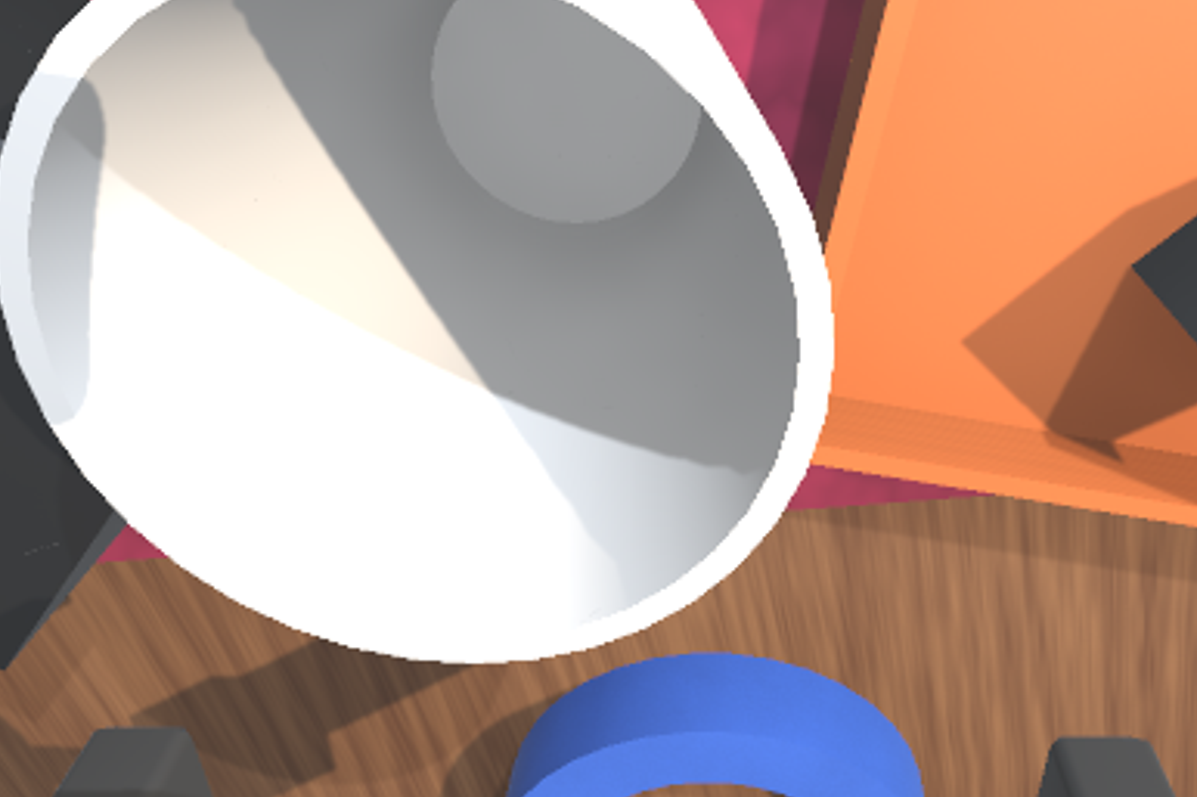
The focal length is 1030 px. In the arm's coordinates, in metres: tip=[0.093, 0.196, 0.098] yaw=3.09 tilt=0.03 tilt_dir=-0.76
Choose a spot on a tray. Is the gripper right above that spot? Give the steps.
Tray: at (1121, 119)
Going straight down, the gripper lands at: (665, 398)
Offset right in the picture ~ 0.080 m
Offset up in the picture ~ 0.059 m
Picture right, in the arm's axes = (cos(yaw), sin(yaw)) = (cos(3.09), sin(3.09)) = (-0.999, 0.052)
Picture up, in the arm's axes = (-sin(yaw), cos(yaw)) = (-0.052, -0.999)
Move = offset right * picture right + offset up * picture up = 0.080 * (-0.999, 0.052) + 0.059 * (-0.052, -0.999) = (-0.083, -0.055) m
New position = tip + move = (0.093, 0.196) + (-0.083, -0.055) = (0.010, 0.141) m
Length of the move = sqrt((-0.083)**2 + (-0.055)**2) = 0.100 m
Lined up (within 0.02 m)? 0.100 >= 0.02, so no
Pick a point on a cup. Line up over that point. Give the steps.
Cup: at (417, 277)
Going straight down, the gripper lands at: (665, 398)
Offset right in the picture ~ -0.035 m
Offset up in the picture ~ 0.044 m
Picture right, in the arm's axes = (cos(yaw), sin(yaw)) = (cos(3.09), sin(3.09)) = (-0.999, 0.052)
Picture up, in the arm's axes = (-sin(yaw), cos(yaw)) = (-0.052, -0.999)
Move = offset right * picture right + offset up * picture up = -0.035 * (-0.999, 0.052) + 0.044 * (-0.052, -0.999) = (0.033, -0.046) m
New position = tip + move = (0.093, 0.196) + (0.033, -0.046) = (0.126, 0.150) m
Length of the move = sqrt(0.033**2 + (-0.046)**2) = 0.057 m
Lined up already (within 0.02 m)? 0.057 >= 0.02, so no
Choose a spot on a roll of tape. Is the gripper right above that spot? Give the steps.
Roll of tape: at (736, 742)
Going straight down, the gripper lands at: (665, 398)
Offset right in the picture ~ 0.016 m
Offset up in the picture ~ -0.073 m
Picture right, in the arm's axes = (cos(yaw), sin(yaw)) = (cos(3.09), sin(3.09)) = (-0.999, 0.052)
Picture up, in the arm's axes = (-sin(yaw), cos(yaw)) = (-0.052, -0.999)
Move = offset right * picture right + offset up * picture up = 0.016 * (-0.999, 0.052) + (-0.073) * (-0.052, -0.999) = (-0.012, 0.074) m
New position = tip + move = (0.093, 0.196) + (-0.012, 0.074) = (0.081, 0.270) m
Length of the move = sqrt((-0.012)**2 + 0.074**2) = 0.075 m
Lined up (within 0.02 m)? 0.075 >= 0.02, so no
